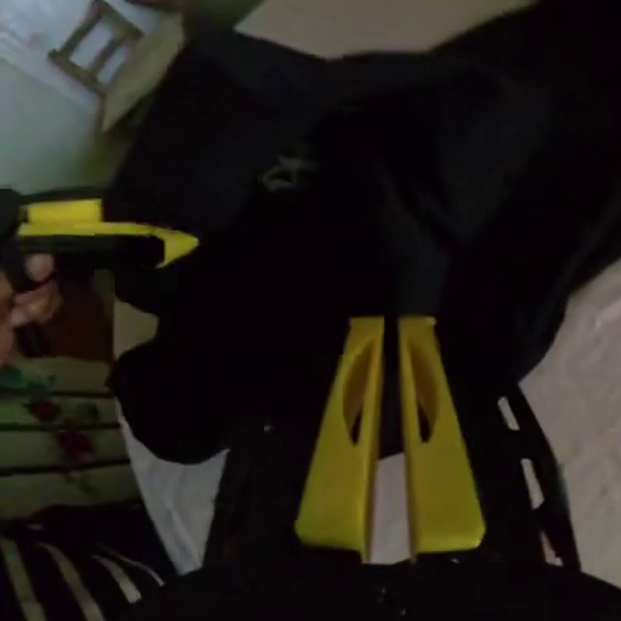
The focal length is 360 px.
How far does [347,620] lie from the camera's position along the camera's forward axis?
0.133 feet

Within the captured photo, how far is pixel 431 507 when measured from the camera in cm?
5.9

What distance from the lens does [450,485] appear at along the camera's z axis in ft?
0.20

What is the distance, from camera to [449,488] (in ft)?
0.20

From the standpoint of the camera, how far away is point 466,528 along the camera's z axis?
0.05m

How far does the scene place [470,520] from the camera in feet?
0.18
